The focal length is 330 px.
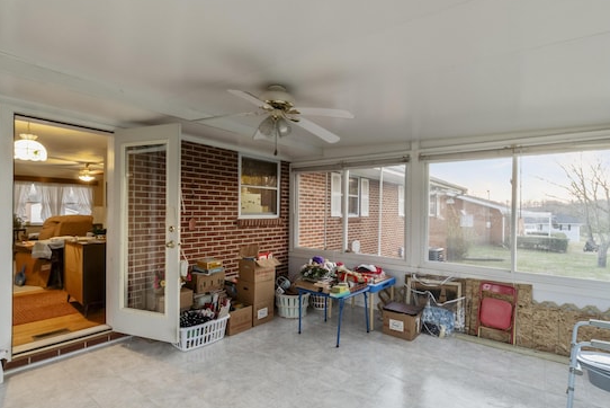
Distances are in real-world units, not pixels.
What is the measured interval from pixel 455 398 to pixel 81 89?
3.68 metres

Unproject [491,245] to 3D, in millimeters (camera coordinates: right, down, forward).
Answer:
(2207, 490, 3952)

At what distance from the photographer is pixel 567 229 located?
140 inches

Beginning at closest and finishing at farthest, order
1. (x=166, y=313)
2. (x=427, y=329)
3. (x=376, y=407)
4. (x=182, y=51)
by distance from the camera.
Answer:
(x=182, y=51), (x=376, y=407), (x=166, y=313), (x=427, y=329)

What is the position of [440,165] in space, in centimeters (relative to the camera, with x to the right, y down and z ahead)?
(175, -50, 430)

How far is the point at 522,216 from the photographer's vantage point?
3778mm

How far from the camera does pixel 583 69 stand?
219cm

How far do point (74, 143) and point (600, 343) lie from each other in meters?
6.13

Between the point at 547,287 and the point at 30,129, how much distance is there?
6.31 m

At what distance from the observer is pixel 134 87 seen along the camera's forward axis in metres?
2.64

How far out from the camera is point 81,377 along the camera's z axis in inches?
104

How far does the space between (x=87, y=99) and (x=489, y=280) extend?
175 inches

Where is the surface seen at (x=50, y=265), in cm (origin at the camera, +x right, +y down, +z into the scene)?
(-397, 96, 495)

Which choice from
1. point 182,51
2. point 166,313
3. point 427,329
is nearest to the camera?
point 182,51

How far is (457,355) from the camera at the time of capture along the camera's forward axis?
3.34 m

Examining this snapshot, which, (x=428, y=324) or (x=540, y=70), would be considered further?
(x=428, y=324)

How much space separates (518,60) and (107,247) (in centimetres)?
391

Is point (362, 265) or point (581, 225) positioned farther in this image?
point (362, 265)

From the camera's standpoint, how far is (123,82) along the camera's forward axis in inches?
100

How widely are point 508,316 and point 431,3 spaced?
348 centimetres

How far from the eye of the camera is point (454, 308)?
13.1 ft

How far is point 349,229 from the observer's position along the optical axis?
509 cm

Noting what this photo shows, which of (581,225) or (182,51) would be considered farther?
(581,225)
